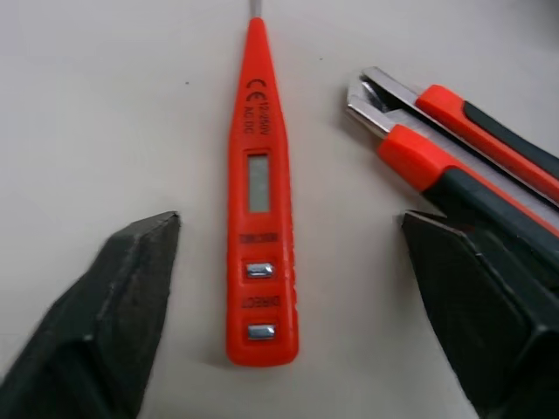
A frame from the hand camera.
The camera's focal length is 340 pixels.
The real-world distance between the slim red tester pen near (259,219) and the orange-and-black utility knife near (454,167) is approximately 5.9 cm.
Along the camera's viewing axis, the slim red tester pen near (259,219) is 9.7 cm out.
Relative to the camera, point (272,66) sits at a depth of 11.7 cm.
A string stretched from point (436,103) to point (255,51) would measure 6.2 cm.
distance from point (475,178) to point (272,66) is roughly 7.3 cm
Taking depth into account, point (493,131) and point (384,229) are 4.5 cm apart.
